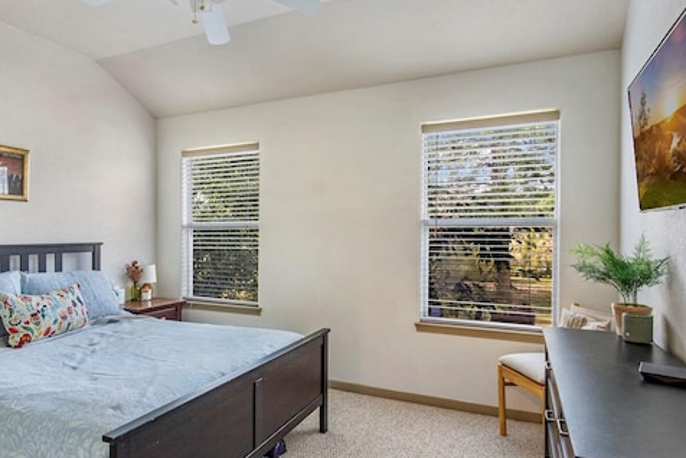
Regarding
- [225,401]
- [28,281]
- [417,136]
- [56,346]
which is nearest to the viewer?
[225,401]

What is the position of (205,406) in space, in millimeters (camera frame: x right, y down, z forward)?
(-573, 735, 1829)

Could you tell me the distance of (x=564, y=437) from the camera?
1.38 meters

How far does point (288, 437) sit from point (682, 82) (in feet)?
8.82

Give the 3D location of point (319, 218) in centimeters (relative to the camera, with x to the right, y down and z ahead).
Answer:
(-22, -10, 386)

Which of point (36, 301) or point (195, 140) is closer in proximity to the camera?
point (36, 301)

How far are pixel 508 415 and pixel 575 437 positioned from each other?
2513 millimetres

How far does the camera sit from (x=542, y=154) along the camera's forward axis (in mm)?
3273

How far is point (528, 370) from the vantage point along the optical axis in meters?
2.77

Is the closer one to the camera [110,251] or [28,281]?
[28,281]

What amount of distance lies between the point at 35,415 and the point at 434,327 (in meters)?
2.62

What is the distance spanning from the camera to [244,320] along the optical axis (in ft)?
13.7

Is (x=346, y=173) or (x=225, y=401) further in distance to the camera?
(x=346, y=173)

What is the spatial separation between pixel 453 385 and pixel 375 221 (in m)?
1.36

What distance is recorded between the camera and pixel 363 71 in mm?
3511

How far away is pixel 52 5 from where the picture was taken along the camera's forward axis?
2828 millimetres

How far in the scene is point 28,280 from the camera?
115 inches

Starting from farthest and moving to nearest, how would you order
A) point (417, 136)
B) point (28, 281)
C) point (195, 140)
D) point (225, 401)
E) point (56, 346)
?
point (195, 140), point (417, 136), point (28, 281), point (56, 346), point (225, 401)

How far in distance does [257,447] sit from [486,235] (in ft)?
7.13

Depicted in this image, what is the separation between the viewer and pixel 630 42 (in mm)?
2673

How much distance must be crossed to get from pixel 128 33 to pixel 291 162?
1.63 metres

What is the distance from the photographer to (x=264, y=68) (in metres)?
3.64

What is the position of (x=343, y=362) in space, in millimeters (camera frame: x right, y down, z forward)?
(-5, 1109, 3771)
